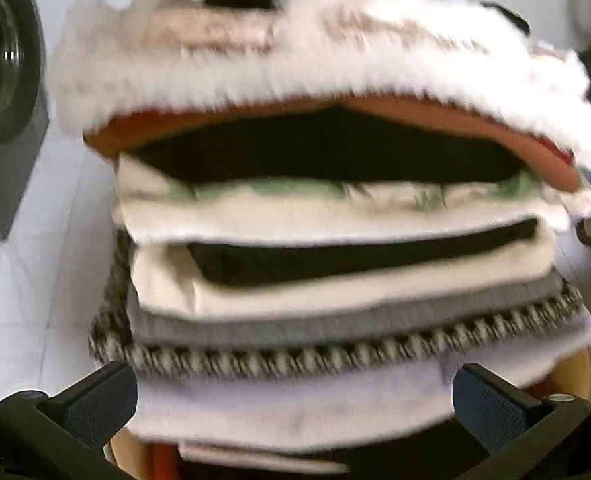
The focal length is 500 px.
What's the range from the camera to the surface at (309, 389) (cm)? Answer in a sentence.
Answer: The estimated depth of the surface at (309, 389) from the camera is 41.1 cm.
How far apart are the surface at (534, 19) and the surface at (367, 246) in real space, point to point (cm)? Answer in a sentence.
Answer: Between the surface at (534, 19) and the surface at (367, 246), the distance is 168.9 cm.
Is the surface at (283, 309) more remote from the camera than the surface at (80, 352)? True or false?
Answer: False.
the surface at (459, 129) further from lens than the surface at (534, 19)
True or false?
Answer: False.
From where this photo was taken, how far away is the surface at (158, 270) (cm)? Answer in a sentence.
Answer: The distance between the lens and the surface at (158, 270) is 37.6 cm.
